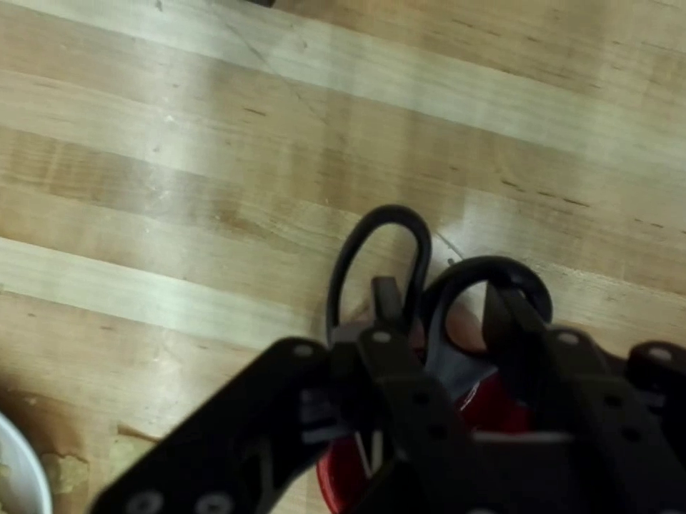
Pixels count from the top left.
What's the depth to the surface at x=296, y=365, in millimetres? Approximately 112 millimetres.
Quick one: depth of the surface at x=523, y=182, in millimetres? It's roughly 245 millimetres from the lens.
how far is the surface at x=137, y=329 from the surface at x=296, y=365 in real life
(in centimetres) I get 17.9 centimetres.
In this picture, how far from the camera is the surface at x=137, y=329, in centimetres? Estimated at 26.4 centimetres.
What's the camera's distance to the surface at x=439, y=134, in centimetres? Roughly 24.0 centimetres from the viewpoint.
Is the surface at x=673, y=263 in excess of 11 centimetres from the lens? Yes
